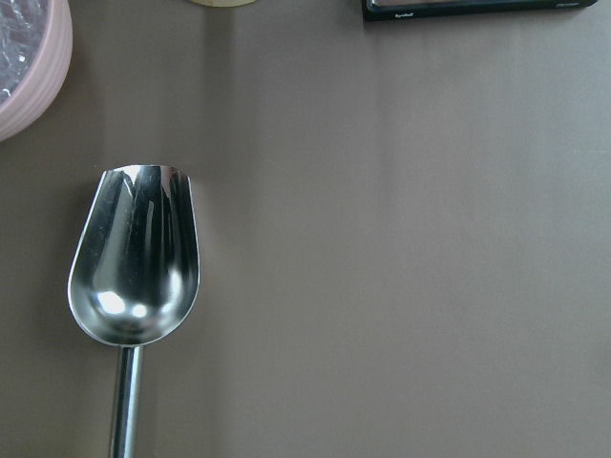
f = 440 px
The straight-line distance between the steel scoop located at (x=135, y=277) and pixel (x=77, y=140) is 132 mm.
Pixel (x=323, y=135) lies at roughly 390 mm from the camera.
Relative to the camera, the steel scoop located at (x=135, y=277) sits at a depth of 351 mm.
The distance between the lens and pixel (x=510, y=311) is 393 mm.
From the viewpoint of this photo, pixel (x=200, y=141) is 384 mm away.
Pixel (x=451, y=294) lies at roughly 391 mm from the camera.
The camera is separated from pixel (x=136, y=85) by 383 mm.
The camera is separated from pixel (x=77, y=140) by 378 mm.
